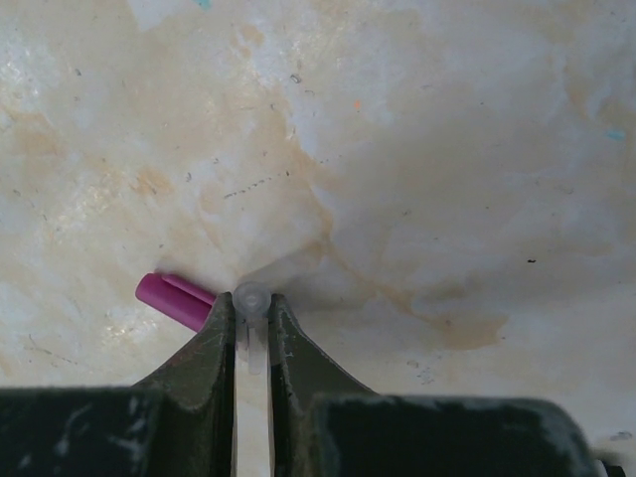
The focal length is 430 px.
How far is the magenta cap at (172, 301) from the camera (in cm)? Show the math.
Real size ≈ 1.5 cm
Opposite edges: (165, 314), (185, 279)
Size in pixels = √((185 - 165)² + (314 - 279)²) = 40 px
Depth = focal length × real size / size in pixels = 430 × 1.5 / 40 = 16.1 cm
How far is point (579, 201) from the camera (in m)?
0.11
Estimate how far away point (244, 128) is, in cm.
12.6
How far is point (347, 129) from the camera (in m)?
0.12
